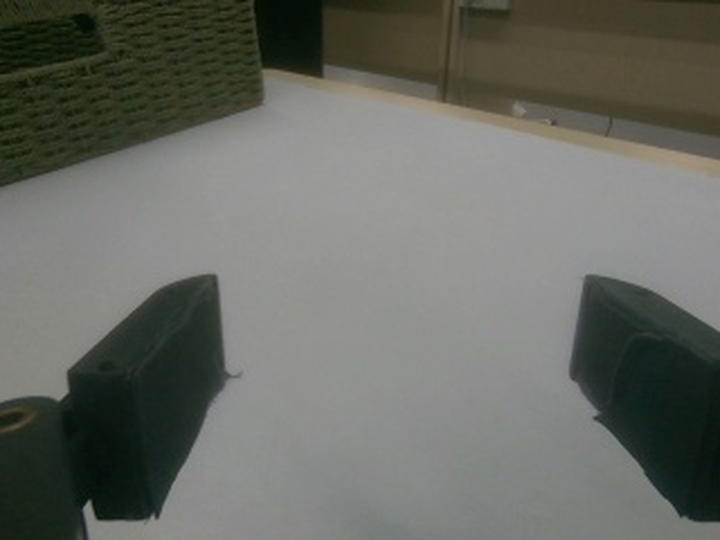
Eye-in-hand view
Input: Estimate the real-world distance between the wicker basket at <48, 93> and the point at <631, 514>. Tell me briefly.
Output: The distance is about 42.5cm.
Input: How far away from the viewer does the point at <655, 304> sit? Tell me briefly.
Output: Roughly 8.5cm from the viewpoint.
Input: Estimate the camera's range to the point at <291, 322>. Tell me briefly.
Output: Estimated at 23.0cm.
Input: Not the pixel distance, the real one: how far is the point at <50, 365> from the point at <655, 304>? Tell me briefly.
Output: 22.5cm or so.
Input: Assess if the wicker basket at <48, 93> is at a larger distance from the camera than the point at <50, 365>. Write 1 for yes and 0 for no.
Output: 1
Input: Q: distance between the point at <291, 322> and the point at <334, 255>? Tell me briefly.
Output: They're about 6.0cm apart.
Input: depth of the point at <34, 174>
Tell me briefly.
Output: 36.4cm from the camera.
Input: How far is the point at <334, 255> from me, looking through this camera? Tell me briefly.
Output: Around 27.8cm.
